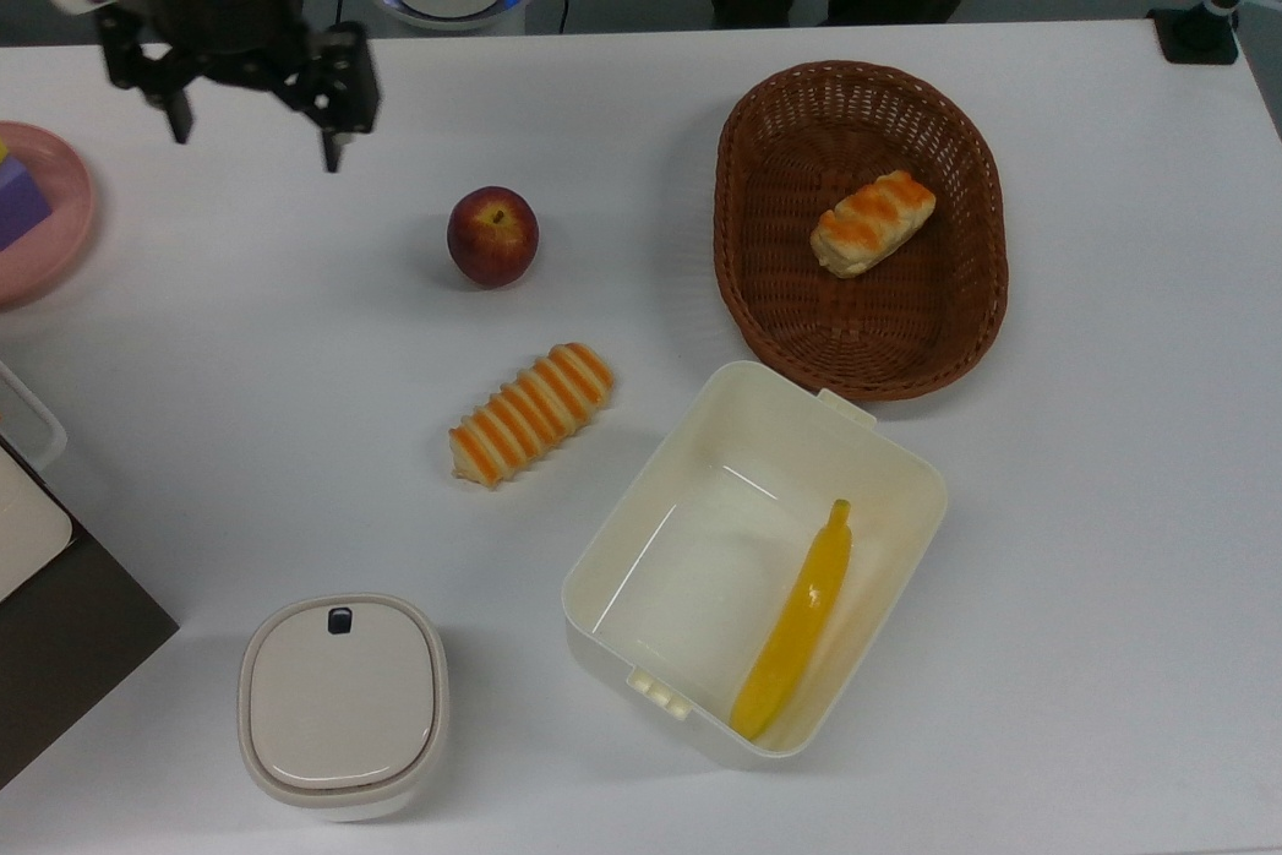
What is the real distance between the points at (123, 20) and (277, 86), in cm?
8.5
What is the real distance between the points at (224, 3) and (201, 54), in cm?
6.2
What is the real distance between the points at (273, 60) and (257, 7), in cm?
5.3
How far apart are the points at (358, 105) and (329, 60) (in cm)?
2.8
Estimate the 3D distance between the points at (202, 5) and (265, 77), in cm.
6.6
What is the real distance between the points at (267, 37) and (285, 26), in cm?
1.3
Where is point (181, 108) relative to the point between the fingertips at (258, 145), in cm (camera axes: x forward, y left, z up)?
-1.7, 4.1, 1.7
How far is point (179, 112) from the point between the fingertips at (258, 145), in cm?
4.9
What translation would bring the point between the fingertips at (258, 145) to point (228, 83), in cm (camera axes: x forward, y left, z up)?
-6.3, 0.1, 1.7
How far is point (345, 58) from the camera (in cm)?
56.9
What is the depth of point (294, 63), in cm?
58.0
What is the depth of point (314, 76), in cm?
60.9
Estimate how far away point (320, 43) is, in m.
0.574
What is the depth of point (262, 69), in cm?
57.9
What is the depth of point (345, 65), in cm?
57.3
